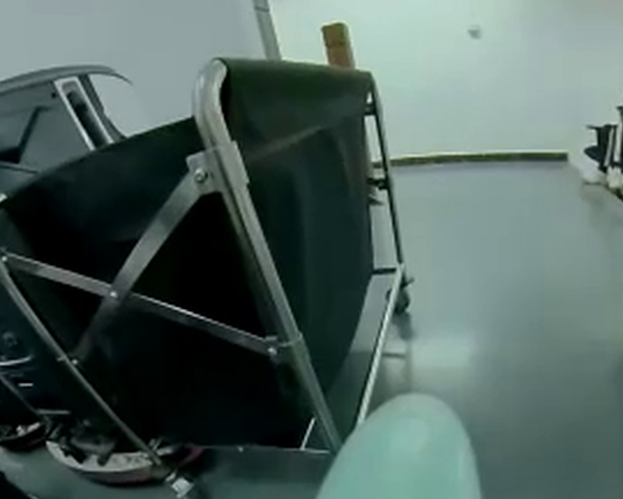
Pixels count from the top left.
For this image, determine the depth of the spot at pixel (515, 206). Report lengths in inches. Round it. Depth: 83 in.
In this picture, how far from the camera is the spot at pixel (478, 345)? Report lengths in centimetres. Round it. The camera is 101 cm from the spot at pixel (478, 345).
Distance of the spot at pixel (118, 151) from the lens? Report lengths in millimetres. 414 mm.
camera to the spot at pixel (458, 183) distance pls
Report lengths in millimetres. Approximately 2761 mm.
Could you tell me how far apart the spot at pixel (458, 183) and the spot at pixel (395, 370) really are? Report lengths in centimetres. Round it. It comes to 217 cm.
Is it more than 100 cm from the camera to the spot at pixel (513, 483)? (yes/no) no
